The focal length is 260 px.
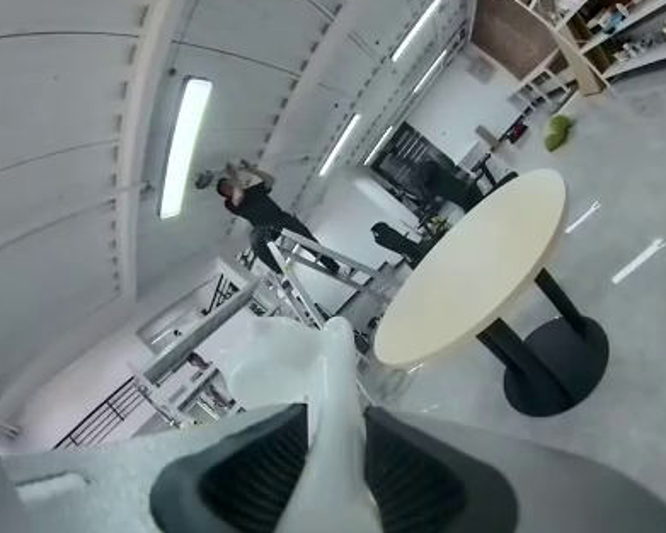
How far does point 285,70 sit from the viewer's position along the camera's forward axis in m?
2.198

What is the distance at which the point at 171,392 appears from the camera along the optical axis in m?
5.833

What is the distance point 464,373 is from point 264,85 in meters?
2.877

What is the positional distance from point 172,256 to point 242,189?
4.449 feet

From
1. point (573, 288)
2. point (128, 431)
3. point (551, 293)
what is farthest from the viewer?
point (128, 431)

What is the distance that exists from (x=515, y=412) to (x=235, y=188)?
98.43 inches

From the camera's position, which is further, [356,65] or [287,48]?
[356,65]

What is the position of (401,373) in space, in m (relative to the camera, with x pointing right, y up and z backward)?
(0.600, -0.940, -2.109)

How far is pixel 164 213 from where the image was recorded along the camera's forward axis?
1768 millimetres

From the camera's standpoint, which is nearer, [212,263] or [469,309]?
[469,309]

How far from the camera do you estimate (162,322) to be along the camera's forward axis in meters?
7.104

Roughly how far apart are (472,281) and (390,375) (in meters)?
1.842

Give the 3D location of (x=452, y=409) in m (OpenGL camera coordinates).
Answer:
(0.674, -0.802, -1.252)

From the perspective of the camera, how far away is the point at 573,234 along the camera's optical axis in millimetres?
1405

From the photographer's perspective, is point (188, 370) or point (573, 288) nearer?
point (573, 288)

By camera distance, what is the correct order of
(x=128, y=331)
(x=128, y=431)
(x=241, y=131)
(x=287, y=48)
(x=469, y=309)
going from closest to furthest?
(x=469, y=309) → (x=287, y=48) → (x=241, y=131) → (x=128, y=431) → (x=128, y=331)

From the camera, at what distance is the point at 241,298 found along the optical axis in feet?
9.622

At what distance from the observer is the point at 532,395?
856 millimetres

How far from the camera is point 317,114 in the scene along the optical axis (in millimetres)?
3323

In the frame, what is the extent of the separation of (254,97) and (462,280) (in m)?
2.451

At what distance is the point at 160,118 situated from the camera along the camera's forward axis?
151.3 cm

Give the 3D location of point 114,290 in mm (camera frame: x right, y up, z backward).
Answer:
(-2251, -216, -2202)

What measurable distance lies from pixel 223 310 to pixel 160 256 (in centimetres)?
95.0
